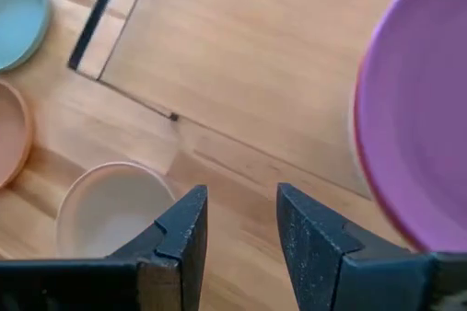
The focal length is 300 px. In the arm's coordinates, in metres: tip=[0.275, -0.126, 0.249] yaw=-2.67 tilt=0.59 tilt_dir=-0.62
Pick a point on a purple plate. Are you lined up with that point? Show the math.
Purple plate: at (436, 117)
Spot straight below the gripper: (289, 194)
Error right in the picture ≈ 0.094 m
Error up in the picture ≈ 0.043 m
Picture right, in the arm's axes = (cos(yaw), sin(yaw)) = (cos(-2.67), sin(-2.67)) = (-0.891, -0.454)
Picture up, in the arm's axes = (-sin(yaw), cos(yaw)) = (0.454, -0.891)
Move = error right × picture right + error up × picture up = 0.094 × (-0.891, -0.454) + 0.043 × (0.454, -0.891) = (-0.064, -0.081) m
New position = tip + move = (0.275, -0.126) + (-0.064, -0.081) = (0.211, -0.207) m
Distance to move = √((-0.064)² + (-0.081)²) = 0.103 m
Lined up (within 0.02 m)? 0.103 ≥ 0.02, so no
